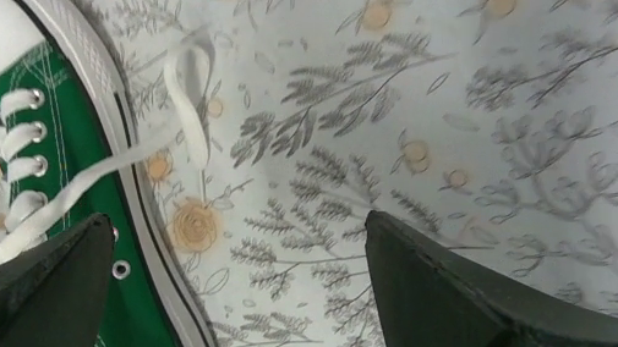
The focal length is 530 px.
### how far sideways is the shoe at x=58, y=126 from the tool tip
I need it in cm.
left 8.9 centimeters

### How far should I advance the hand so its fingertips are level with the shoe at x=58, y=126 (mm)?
approx. 96 millimeters

